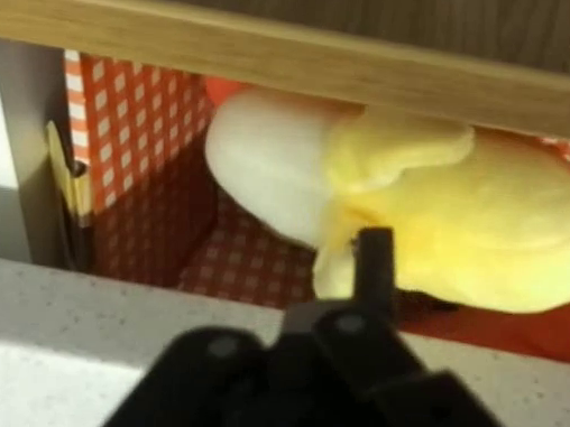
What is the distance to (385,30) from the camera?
0.633 feet

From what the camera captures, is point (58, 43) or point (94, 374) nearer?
point (58, 43)

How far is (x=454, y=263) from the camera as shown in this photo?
23.3 cm

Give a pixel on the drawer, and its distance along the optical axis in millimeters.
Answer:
(101, 26), 199 millimeters

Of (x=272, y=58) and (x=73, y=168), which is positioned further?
(x=73, y=168)

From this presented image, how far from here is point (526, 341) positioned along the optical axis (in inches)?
10.88

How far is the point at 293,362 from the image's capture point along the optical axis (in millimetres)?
124

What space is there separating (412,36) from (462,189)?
0.193ft

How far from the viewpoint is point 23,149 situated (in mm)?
286

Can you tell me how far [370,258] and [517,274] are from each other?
9.6cm

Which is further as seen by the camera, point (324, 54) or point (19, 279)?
point (19, 279)

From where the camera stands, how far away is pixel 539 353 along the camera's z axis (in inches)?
10.83

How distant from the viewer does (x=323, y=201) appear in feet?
0.830

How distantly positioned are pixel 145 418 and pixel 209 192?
27.7cm

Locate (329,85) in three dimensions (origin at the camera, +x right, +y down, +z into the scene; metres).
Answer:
(0.011, -0.031, 0.197)

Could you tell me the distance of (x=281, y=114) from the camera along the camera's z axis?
0.263m

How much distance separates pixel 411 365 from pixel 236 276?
269mm

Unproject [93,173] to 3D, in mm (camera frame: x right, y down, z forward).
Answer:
(-61, -13, 273)
